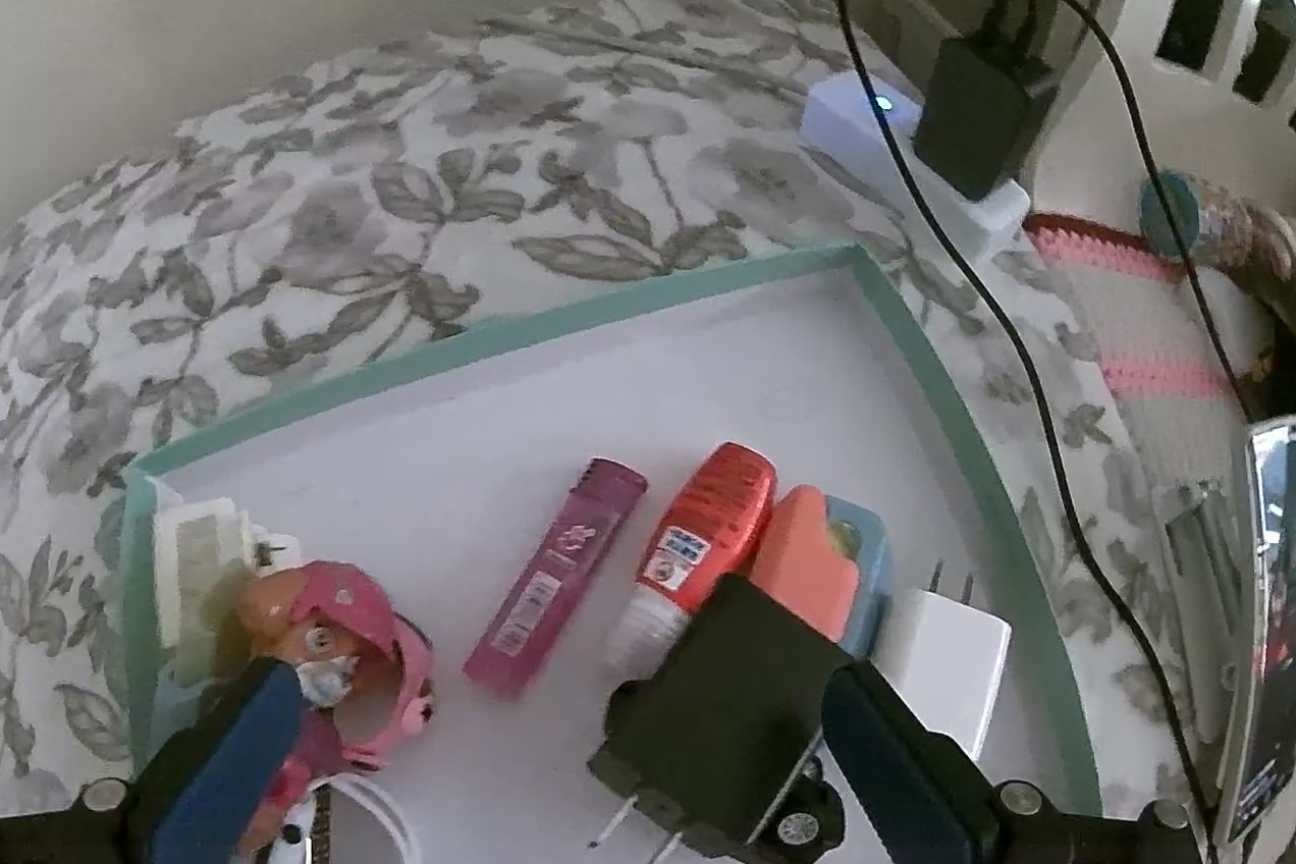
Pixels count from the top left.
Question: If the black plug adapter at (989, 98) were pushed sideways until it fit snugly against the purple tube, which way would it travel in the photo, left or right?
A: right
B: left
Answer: B

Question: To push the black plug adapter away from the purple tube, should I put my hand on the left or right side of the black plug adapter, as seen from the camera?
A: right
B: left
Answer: B

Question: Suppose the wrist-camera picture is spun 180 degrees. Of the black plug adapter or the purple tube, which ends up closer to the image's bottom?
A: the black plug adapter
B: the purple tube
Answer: A

